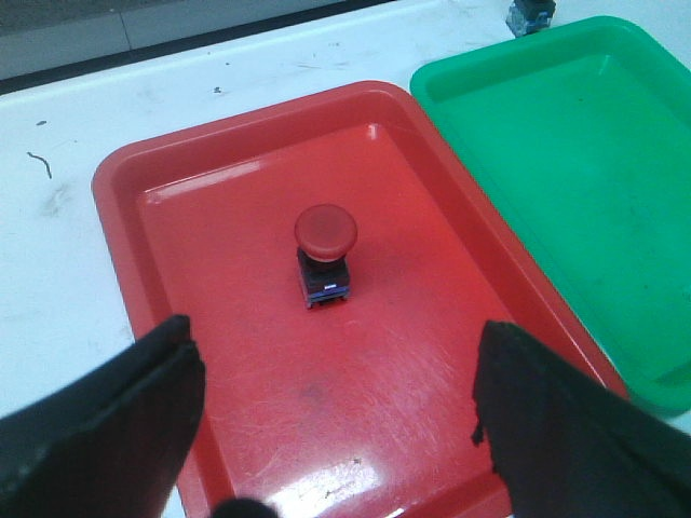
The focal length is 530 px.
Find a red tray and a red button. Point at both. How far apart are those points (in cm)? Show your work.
Red tray: pixel (339, 414), depth ~ 33.0 cm
Red button: pixel (325, 229), depth ~ 31.5 cm
Gap across the image ~ 11.5 cm
Depth gap = 33.0 - 31.5 = 1.5 cm
Distance = sqrt(gap across the image**2 + depth gap**2) = sqrt(11.5**2 + 1.5**2) = 11.6 cm
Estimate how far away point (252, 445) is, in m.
0.317
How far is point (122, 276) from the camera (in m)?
0.343
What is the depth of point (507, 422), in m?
0.099
